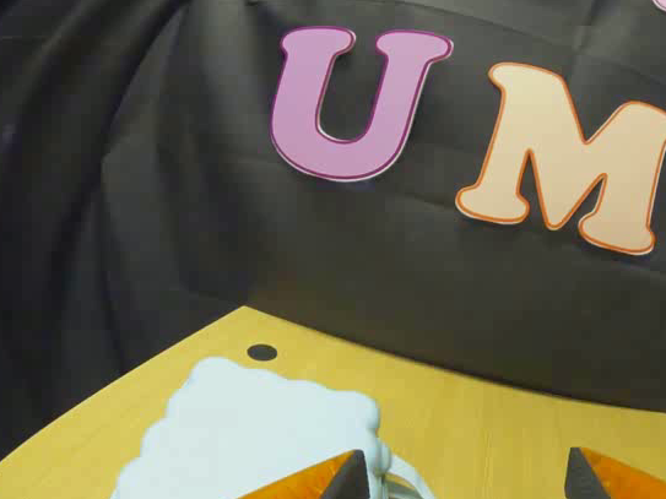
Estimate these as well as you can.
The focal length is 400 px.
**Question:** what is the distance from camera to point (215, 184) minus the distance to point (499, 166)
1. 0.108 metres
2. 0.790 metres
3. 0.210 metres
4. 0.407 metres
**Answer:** 3. 0.210 metres

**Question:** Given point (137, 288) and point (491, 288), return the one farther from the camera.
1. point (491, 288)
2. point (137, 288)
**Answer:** 2. point (137, 288)

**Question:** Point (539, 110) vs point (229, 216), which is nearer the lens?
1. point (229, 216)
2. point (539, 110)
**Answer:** 2. point (539, 110)

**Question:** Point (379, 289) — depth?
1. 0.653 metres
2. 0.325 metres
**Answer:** 1. 0.653 metres

